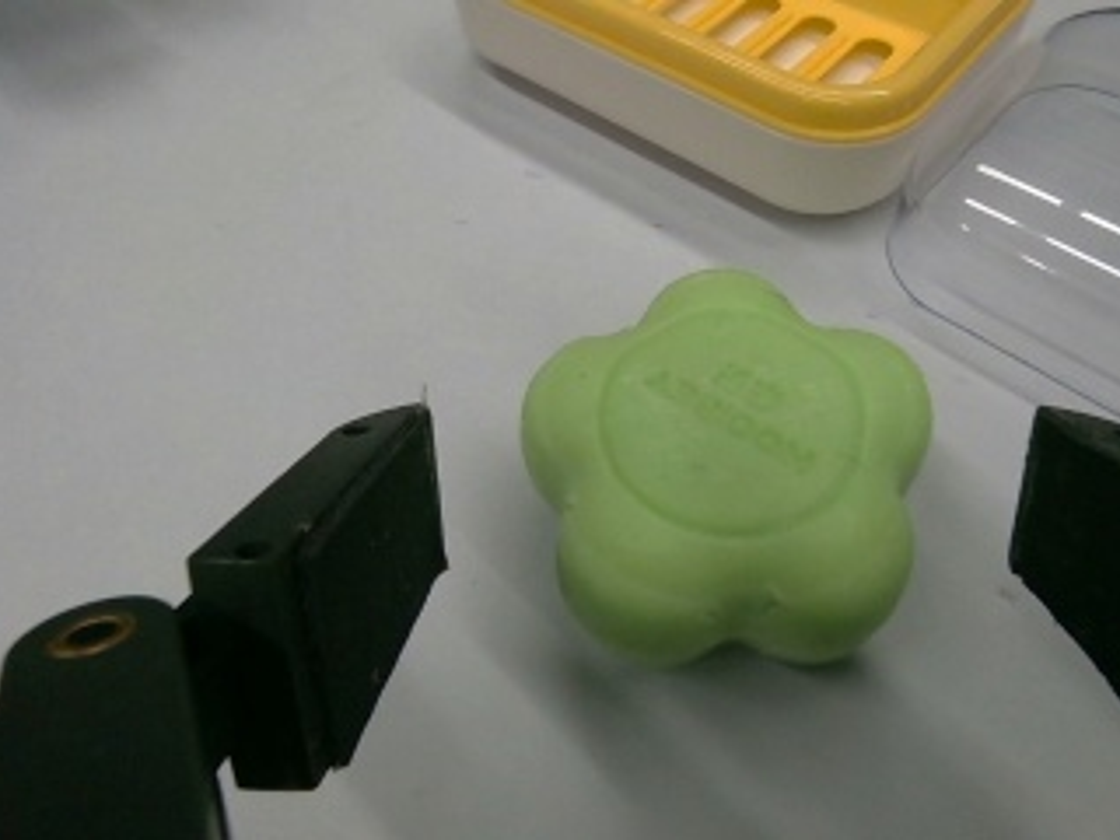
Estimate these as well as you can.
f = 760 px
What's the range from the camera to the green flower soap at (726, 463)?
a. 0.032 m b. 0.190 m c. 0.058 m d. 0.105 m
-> d
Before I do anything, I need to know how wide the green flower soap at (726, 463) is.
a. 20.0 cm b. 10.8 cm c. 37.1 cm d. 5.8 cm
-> d
